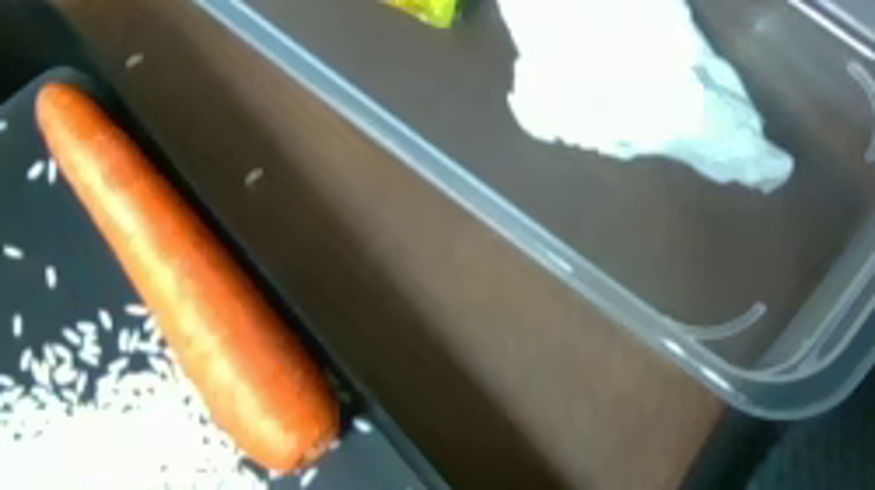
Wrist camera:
1. To get the carrot over to the white tissue, would it have to go right or left in the image?
right
2. width of the carrot less than 3.8 cm? (Y/N)
Y.
3. Relative to the carrot, is the white tissue up or down in the image?
up
